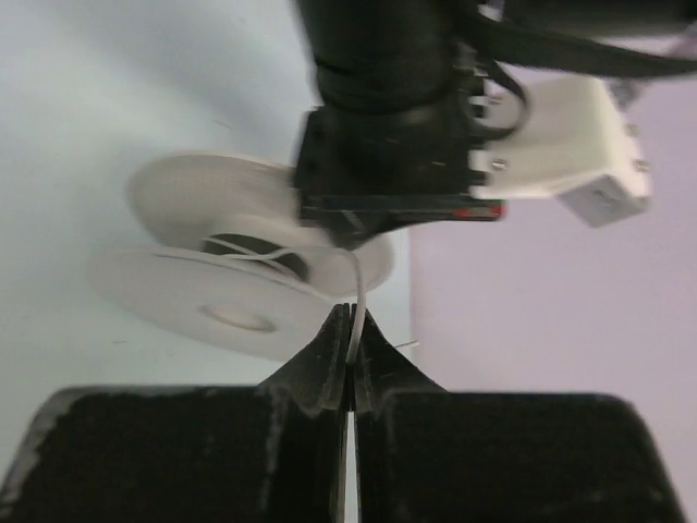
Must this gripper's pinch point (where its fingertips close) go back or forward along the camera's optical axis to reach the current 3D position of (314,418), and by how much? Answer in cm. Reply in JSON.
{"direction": "back", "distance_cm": 10.7}

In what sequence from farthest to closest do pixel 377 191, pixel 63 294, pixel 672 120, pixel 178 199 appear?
pixel 672 120, pixel 63 294, pixel 178 199, pixel 377 191

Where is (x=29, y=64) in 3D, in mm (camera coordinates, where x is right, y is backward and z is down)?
(-241, -314, -149)

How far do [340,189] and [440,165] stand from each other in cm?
4.6

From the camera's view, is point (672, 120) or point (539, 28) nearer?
point (539, 28)

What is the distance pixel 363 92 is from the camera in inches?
6.14

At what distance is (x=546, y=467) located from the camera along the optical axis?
0.100ft

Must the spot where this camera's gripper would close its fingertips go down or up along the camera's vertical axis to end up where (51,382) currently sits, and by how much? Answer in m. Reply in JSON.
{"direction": "down", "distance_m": 0.067}

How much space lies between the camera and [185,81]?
0.420 meters

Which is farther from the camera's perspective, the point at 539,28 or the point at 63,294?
the point at 63,294

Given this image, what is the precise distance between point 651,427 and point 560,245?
248mm

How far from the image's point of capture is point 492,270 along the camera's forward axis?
646 millimetres

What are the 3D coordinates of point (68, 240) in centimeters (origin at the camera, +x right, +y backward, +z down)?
(-21.6, -31.8, -1.8)

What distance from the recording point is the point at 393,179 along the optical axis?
0.189m

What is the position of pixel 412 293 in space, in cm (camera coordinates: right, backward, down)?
(9.9, -72.3, 4.9)

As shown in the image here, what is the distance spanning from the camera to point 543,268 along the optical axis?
60.2 centimetres

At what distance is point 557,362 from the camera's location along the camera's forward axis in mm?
571

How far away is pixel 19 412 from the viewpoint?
282mm

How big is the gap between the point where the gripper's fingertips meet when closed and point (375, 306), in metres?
0.486

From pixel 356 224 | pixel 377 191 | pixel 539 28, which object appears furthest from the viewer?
pixel 356 224

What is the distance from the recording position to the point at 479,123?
19.0cm

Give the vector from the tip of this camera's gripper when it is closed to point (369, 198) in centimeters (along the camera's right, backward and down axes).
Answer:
(0.9, -4.7, -4.7)

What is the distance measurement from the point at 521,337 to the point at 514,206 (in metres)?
0.195

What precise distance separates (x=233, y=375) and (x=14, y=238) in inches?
8.50

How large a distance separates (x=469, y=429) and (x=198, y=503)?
0.020 m

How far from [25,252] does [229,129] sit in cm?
23.2

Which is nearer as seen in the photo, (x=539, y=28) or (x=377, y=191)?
(x=539, y=28)
